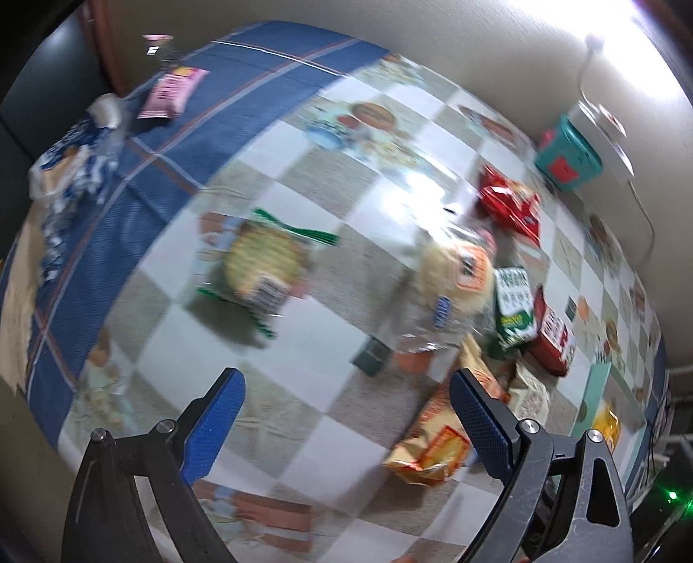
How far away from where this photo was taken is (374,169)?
0.212 m

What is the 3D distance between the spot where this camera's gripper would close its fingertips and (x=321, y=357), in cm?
4.5

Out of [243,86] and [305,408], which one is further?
[243,86]

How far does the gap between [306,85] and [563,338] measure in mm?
376

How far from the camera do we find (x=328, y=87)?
232mm

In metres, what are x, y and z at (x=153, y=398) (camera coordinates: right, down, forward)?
(-0.137, 0.072, 0.145)

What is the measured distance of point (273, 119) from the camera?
210 mm

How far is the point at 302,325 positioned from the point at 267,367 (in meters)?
0.036

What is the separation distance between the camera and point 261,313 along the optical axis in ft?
0.516

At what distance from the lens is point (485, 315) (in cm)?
16.9

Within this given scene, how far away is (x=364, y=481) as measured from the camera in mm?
157

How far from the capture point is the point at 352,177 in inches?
8.13

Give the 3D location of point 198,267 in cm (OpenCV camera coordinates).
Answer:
(-10.6, -2.2, 17.1)

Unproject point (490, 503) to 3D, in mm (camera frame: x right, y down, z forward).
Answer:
(134, 190, 163)

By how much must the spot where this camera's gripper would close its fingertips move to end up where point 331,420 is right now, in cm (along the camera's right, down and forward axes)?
(-0.9, 4.7, 3.4)

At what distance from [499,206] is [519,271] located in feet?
0.187

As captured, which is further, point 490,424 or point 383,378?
point 383,378

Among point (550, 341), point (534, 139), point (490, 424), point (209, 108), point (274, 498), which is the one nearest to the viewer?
point (490, 424)

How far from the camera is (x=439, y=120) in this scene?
24.8cm

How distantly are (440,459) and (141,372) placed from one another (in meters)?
0.210

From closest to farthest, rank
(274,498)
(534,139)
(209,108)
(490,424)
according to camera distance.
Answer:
(490,424), (274,498), (209,108), (534,139)

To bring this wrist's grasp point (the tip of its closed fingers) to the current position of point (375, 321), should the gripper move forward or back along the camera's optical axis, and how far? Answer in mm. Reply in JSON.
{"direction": "forward", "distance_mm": 53}

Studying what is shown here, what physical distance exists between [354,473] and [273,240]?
0.551ft

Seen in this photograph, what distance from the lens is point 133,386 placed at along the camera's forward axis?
0.143m

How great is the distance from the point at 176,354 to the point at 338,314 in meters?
0.119

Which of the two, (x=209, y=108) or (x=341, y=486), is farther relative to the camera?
(x=209, y=108)

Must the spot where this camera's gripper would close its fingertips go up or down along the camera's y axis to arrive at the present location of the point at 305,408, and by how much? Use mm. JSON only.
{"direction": "down", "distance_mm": 38}
